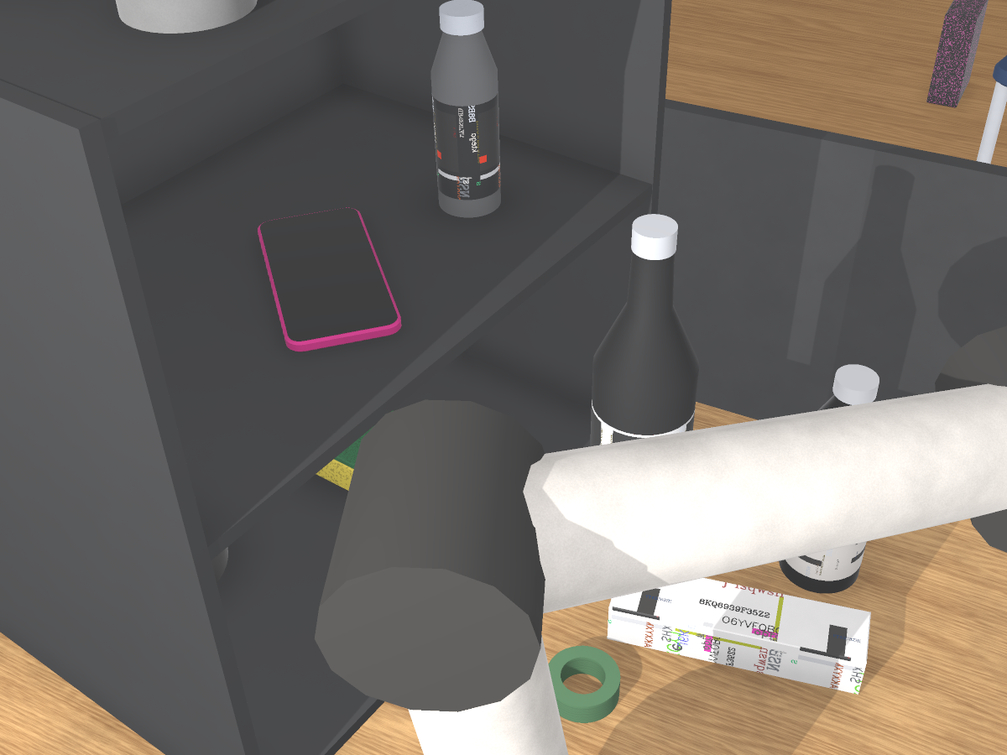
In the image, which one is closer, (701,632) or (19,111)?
(19,111)

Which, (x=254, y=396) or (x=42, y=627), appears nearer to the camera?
(x=254, y=396)

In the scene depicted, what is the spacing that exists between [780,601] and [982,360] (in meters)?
0.300

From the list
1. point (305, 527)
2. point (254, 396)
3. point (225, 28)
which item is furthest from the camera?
point (305, 527)

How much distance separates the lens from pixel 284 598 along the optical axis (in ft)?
3.075

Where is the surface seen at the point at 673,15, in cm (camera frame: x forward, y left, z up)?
(376.1, -52.7, 112.2)

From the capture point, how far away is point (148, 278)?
0.840m

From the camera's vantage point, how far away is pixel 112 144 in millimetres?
892

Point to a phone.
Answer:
(326,280)

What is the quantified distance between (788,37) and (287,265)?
10.170 ft

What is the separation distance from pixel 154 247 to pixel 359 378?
0.224 meters

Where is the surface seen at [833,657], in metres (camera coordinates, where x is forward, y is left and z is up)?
(0.852, -0.232, -0.196)

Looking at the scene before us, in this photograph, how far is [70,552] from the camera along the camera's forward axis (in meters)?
0.742

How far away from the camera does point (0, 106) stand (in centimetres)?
50.6

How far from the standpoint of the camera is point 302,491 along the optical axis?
1.029 m

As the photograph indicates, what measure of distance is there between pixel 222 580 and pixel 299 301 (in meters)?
0.273

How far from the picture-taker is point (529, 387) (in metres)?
1.130

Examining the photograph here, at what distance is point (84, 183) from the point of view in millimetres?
498
